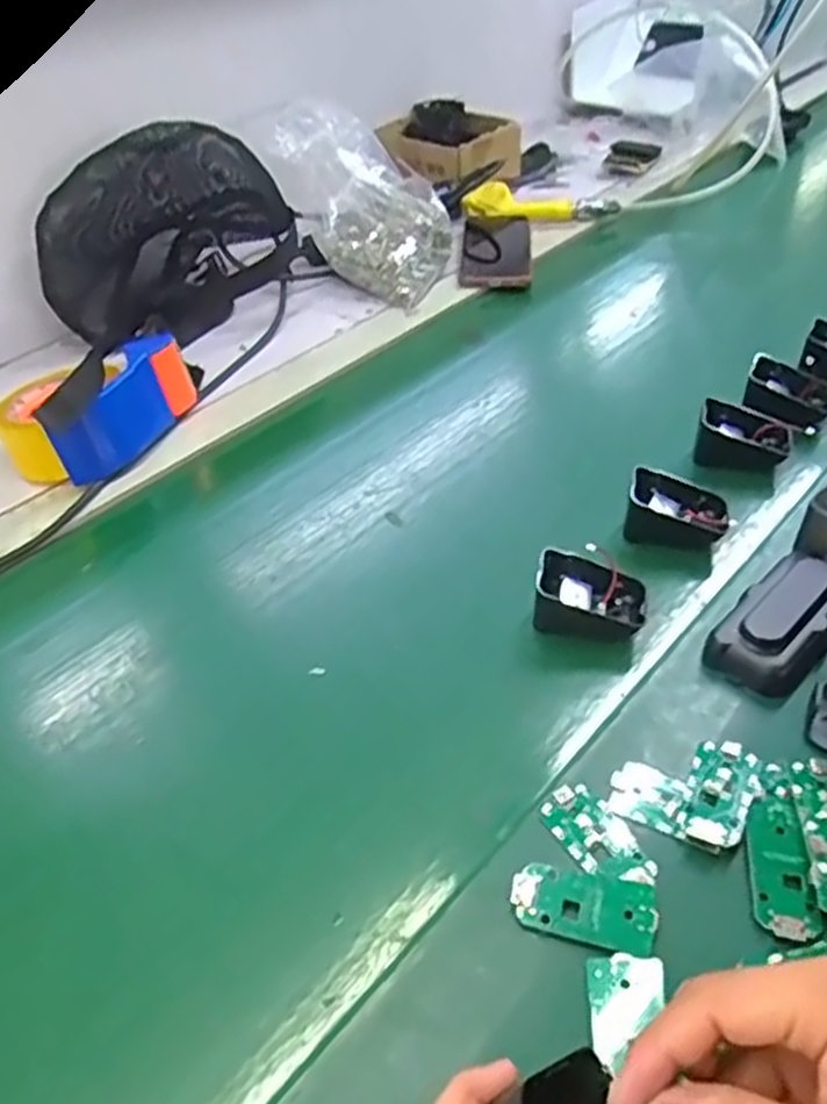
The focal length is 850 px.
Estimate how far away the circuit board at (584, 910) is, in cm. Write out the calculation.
Edge pixels: (510, 894), (659, 924)
Physical size ≈ 6.9 cm
Size in pixels = √((659 - 510)² + (924 - 894)²) = 152 px
Distance = focal length × physical size / size in pixels = 850 × 6.9 / 152 = 38.6 cm
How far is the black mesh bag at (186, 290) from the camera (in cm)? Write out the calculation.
Edge pixels: (39, 414), (298, 241)
Physical size ≈ 31.0 cm
Size in pixels = √((298 - 39)² + (414 - 241)²) = 311 px
Distance = focal length × physical size / size in pixels = 850 × 31.0 / 311 = 84.7 cm
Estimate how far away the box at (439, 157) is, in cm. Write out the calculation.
Edge pixels: (378, 137), (521, 132)
Physical size ≈ 18.3 cm
Size in pixels = √((521 - 378)² + (137 - 132)²) = 143 px
Distance = focal length × physical size / size in pixels = 850 × 18.3 / 143 = 108.8 cm
